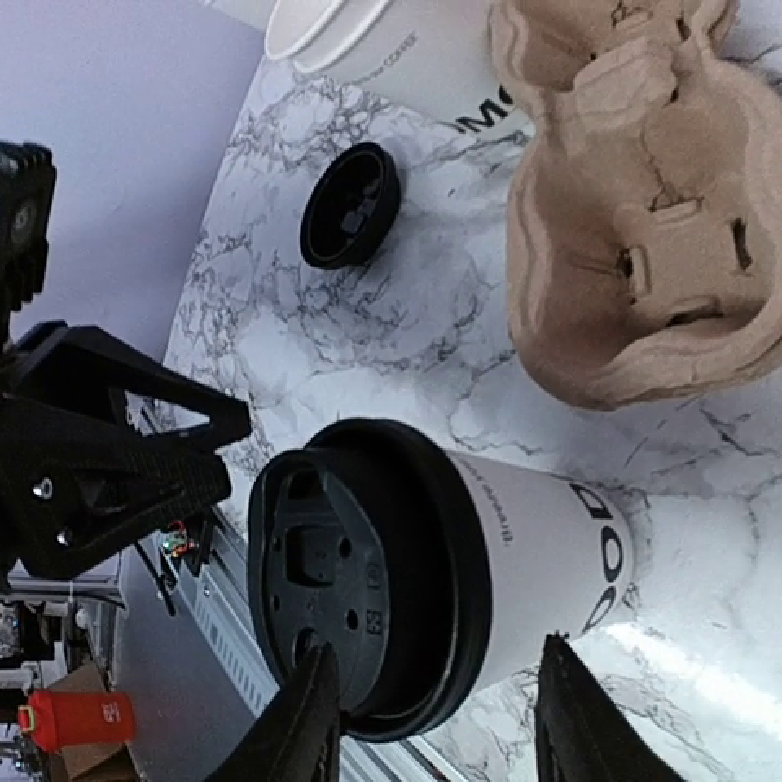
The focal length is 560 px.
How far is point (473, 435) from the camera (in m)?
0.27
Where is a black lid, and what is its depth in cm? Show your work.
Position in the image: (355, 199)
Opposite edges: (323, 267), (382, 149)
Size in pixels = √((382 - 323)² + (267 - 149)²) = 132 px
Real size ≈ 8.4 cm
Depth = focal length · real size / size in pixels = 560 · 8.4 / 132 = 35.6 cm
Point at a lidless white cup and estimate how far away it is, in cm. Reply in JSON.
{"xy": [417, 52], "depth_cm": 21.2}
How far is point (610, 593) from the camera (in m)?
0.17
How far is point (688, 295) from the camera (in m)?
0.18
